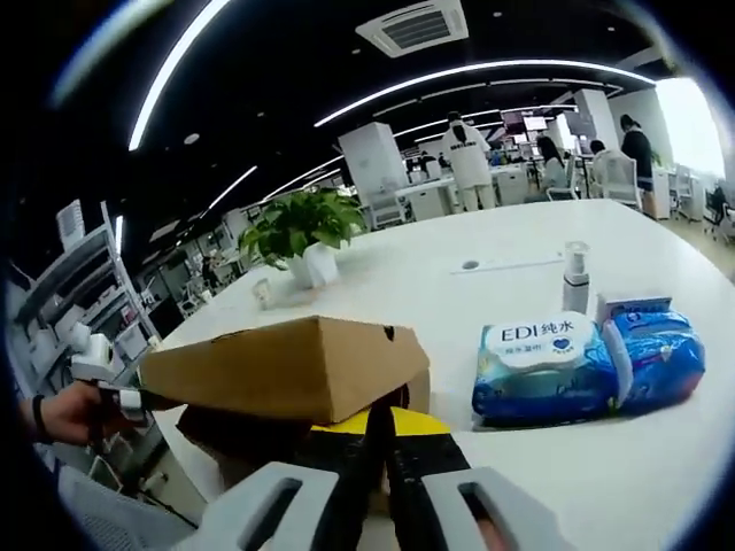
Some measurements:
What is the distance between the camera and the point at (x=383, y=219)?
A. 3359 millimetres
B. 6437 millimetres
A
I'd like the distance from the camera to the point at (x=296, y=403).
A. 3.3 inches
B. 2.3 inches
A
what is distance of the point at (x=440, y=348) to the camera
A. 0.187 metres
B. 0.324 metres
B
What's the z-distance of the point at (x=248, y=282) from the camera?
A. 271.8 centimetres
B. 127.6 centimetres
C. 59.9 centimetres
B
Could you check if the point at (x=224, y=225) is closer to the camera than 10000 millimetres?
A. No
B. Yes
B
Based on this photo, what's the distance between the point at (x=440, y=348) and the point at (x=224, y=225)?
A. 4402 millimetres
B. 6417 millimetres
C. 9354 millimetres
B
